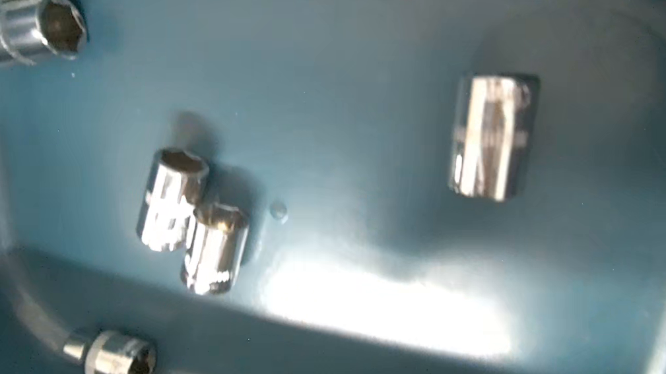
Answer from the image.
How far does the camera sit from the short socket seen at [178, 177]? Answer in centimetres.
about 12 cm
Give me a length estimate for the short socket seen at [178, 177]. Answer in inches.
about 1 in
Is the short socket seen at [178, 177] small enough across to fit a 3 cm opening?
yes
